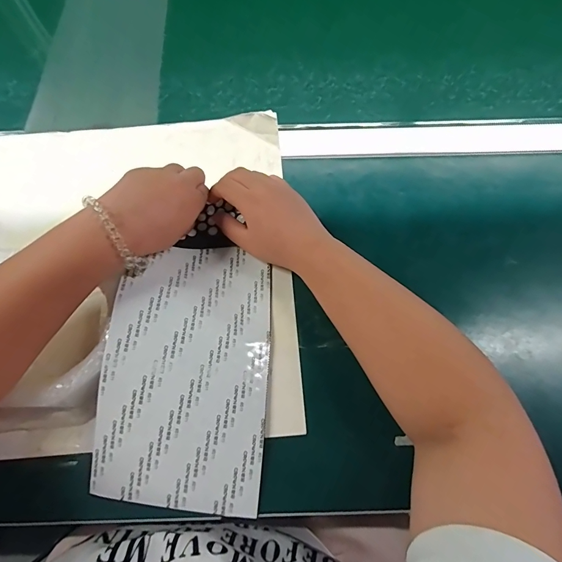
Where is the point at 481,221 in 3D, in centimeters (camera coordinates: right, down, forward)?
(21.6, -6.4, 37.4)

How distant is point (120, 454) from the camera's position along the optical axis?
0.897 ft

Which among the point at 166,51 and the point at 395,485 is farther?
the point at 166,51

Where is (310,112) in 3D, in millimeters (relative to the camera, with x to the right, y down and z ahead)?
(37, -208, 429)

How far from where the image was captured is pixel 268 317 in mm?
327

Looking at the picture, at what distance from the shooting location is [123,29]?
0.481m

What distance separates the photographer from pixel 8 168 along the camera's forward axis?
391 millimetres

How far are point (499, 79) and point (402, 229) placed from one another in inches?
10.55

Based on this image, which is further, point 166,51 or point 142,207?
point 166,51

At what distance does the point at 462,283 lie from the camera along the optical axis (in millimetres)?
345

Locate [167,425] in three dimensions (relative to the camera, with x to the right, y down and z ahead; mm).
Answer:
(-90, 114, 275)

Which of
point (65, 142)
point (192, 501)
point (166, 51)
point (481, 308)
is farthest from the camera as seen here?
point (166, 51)

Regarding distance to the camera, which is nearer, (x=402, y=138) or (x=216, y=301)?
(x=216, y=301)

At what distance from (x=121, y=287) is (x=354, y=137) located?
307 millimetres

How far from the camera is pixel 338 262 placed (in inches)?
12.05

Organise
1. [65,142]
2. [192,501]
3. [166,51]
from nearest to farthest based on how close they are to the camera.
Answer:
[192,501] → [65,142] → [166,51]

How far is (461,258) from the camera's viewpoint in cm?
35.8

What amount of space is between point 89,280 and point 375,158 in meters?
0.324

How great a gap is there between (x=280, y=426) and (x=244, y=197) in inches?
8.00

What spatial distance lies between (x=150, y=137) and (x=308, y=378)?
1.054 ft

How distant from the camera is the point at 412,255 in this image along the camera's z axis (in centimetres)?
35.5

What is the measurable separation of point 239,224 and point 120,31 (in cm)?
37.4

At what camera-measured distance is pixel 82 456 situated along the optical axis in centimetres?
28.7
